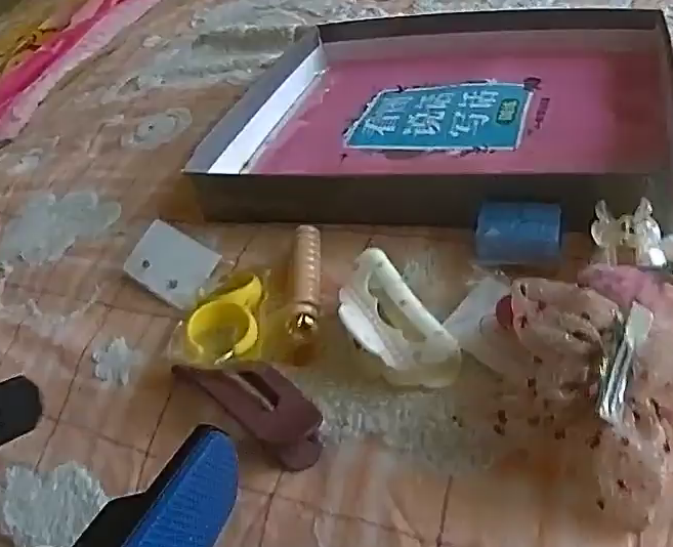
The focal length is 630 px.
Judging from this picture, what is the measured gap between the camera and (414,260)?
334mm

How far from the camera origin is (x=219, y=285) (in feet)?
1.184

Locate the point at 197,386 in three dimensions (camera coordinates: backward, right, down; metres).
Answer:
(-0.315, -0.073, 0.057)

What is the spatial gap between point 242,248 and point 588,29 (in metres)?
0.314

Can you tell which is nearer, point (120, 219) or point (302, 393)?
point (302, 393)

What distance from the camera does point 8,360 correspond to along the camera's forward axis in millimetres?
381

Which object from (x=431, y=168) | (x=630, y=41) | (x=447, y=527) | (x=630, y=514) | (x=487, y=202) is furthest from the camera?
(x=630, y=41)

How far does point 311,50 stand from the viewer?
532mm

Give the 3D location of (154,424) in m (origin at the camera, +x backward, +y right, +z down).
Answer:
(-0.311, -0.097, 0.076)

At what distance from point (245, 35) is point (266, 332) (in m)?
0.437

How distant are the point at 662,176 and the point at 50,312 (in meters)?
0.382

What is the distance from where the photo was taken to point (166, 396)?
321 mm

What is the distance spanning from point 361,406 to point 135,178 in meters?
0.303

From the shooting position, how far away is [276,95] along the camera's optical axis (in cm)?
49.2

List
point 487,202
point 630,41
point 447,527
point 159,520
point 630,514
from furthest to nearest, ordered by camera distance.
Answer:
point 630,41
point 487,202
point 447,527
point 630,514
point 159,520

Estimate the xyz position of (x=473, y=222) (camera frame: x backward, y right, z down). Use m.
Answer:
(-0.334, 0.074, -0.028)

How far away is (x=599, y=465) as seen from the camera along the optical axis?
22.0cm

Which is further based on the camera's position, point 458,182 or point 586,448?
point 458,182

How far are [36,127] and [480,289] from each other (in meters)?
0.606

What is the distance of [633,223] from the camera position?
281 mm

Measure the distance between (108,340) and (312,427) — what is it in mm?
163

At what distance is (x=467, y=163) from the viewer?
38.2 cm

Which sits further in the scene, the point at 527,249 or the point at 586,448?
the point at 527,249
